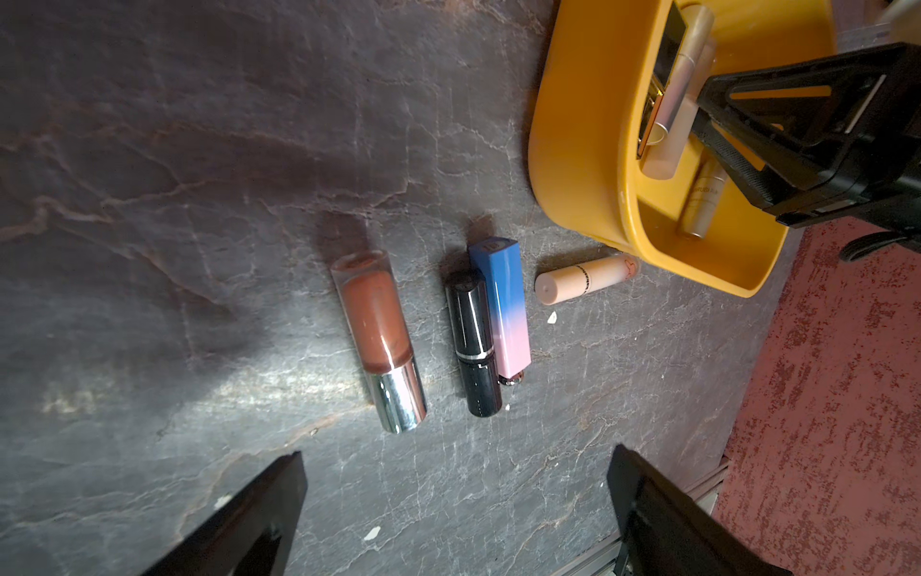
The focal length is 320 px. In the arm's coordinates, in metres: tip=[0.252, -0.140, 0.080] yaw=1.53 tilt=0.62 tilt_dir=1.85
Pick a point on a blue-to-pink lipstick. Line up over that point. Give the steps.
Blue-to-pink lipstick: pixel (500, 304)
Where the gripper would land: (389, 386)
Error right in the picture ~ 0.061 m
Error up in the picture ~ 0.022 m
Picture right, in the arm's axes = (cos(yaw), sin(yaw)) = (cos(1.53), sin(1.53)) = (0.041, 0.999)
Picture up, in the arm's axes = (-sin(yaw), cos(yaw)) = (-0.999, 0.041)
Move = error right * picture right + error up * picture up = 0.061 * (0.041, 0.999) + 0.022 * (-0.999, 0.041) = (-0.019, 0.062) m
Target = tip + move = (0.252, -0.140) + (-0.019, 0.062) = (0.233, -0.078) m
Length of the move = sqrt((-0.019)**2 + 0.062**2) = 0.065 m
Lined up to begin with (within 0.02 m)? 0.065 >= 0.02, so no
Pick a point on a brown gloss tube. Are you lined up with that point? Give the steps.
Brown gloss tube: pixel (379, 334)
Where the gripper would land: (389, 386)
Error right in the picture ~ -0.002 m
Error up in the picture ~ 0.023 m
Picture right, in the arm's axes = (cos(yaw), sin(yaw)) = (cos(1.53), sin(1.53)) = (0.041, 0.999)
Picture up, in the arm's axes = (-sin(yaw), cos(yaw)) = (-0.999, 0.041)
Move = error right * picture right + error up * picture up = -0.002 * (0.041, 0.999) + 0.023 * (-0.999, 0.041) = (-0.023, -0.001) m
Target = tip + move = (0.252, -0.140) + (-0.023, -0.001) = (0.229, -0.141) m
Length of the move = sqrt((-0.023)**2 + (-0.001)**2) = 0.023 m
Lined up (within 0.02 m)? 0.023 >= 0.02, so no
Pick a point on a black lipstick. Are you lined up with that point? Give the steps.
Black lipstick: pixel (474, 343)
Where the gripper would land: (389, 386)
Error right in the picture ~ 0.046 m
Error up in the picture ~ 0.005 m
Picture right, in the arm's axes = (cos(yaw), sin(yaw)) = (cos(1.53), sin(1.53)) = (0.041, 0.999)
Picture up, in the arm's axes = (-sin(yaw), cos(yaw)) = (-0.999, 0.041)
Move = error right * picture right + error up * picture up = 0.046 * (0.041, 0.999) + 0.005 * (-0.999, 0.041) = (-0.003, 0.046) m
Target = tip + move = (0.252, -0.140) + (-0.003, 0.046) = (0.249, -0.094) m
Length of the move = sqrt((-0.003)**2 + 0.046**2) = 0.046 m
Lined up (within 0.02 m)? 0.046 >= 0.02, so no
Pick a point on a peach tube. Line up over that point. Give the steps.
Peach tube: pixel (583, 276)
Where the gripper would land: (389, 386)
Error right in the picture ~ 0.130 m
Error up in the picture ~ 0.024 m
Picture right, in the arm's axes = (cos(yaw), sin(yaw)) = (cos(1.53), sin(1.53)) = (0.041, 0.999)
Picture up, in the arm's axes = (-sin(yaw), cos(yaw)) = (-0.999, 0.041)
Move = error right * picture right + error up * picture up = 0.130 * (0.041, 0.999) + 0.024 * (-0.999, 0.041) = (-0.019, 0.131) m
Target = tip + move = (0.252, -0.140) + (-0.019, 0.131) = (0.233, -0.009) m
Length of the move = sqrt((-0.019)**2 + 0.131**2) = 0.132 m
Lined up to begin with (within 0.02 m)? 0.132 >= 0.02, so no
